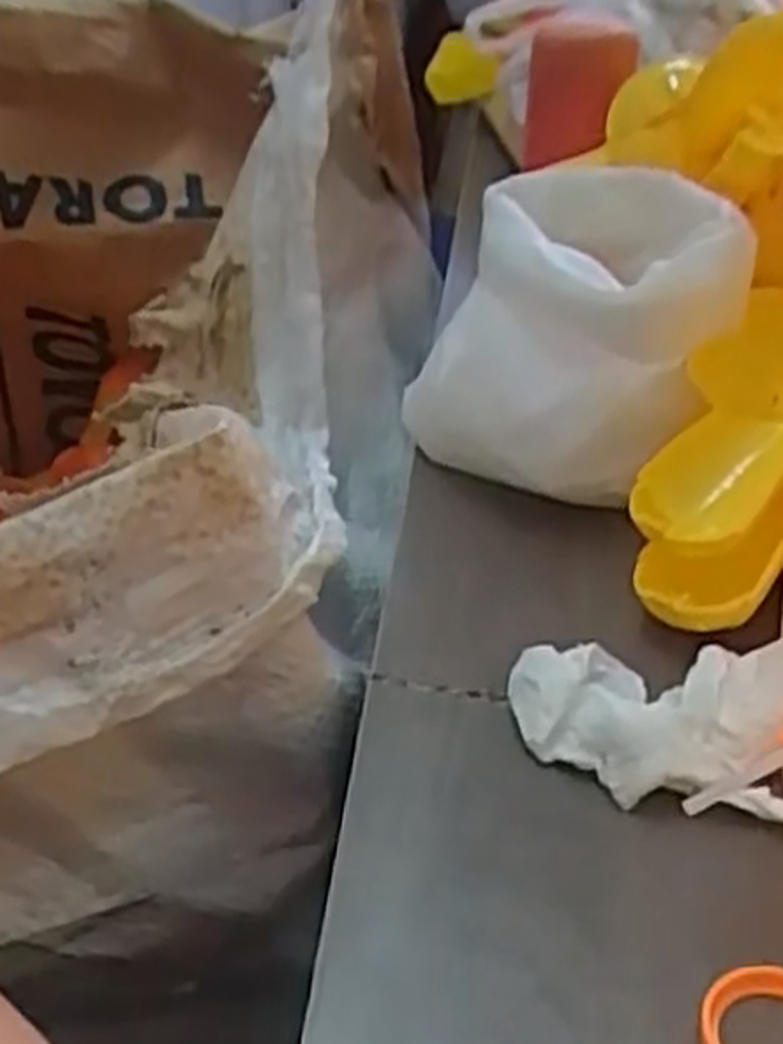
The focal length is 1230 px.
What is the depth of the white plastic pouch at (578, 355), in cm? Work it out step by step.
Opposite edges: (647, 169), (520, 489)
Actual size ~ 13.6 cm
Size in the image = sqrt((647 - 520)**2 + (489 - 169)**2) = 344 px
Distance from the camera = focal length * actual size / size in the image = 1230 * 13.6 / 344 = 48.6 cm
